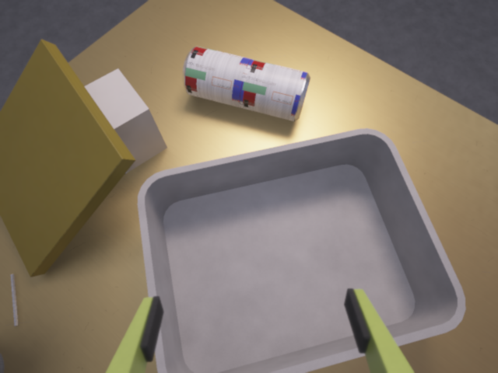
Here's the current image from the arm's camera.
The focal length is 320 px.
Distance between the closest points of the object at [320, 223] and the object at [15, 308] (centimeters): 13.5
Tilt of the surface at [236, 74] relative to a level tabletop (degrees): 24
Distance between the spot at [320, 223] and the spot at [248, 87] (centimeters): 15.9
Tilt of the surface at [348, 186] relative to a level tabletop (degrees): 0
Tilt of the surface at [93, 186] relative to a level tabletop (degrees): 33
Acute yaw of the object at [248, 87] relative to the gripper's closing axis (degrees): 19
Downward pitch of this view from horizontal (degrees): 68
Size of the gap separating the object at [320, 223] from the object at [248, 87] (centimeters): 5.0
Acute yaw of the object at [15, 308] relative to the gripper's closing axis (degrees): 73
